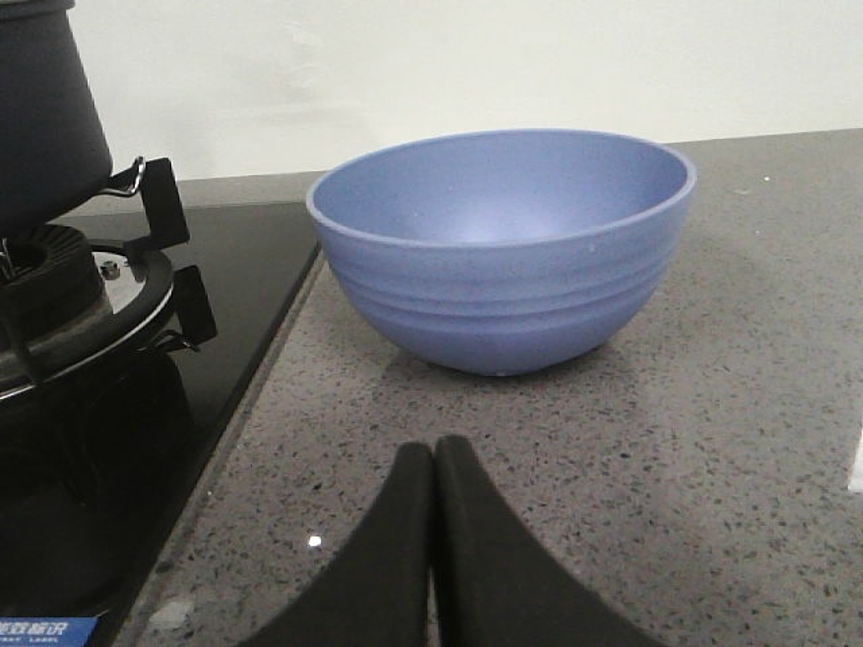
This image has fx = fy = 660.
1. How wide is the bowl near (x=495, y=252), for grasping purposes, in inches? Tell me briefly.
The span of the bowl near (x=495, y=252) from edge to edge is 4.7 inches.
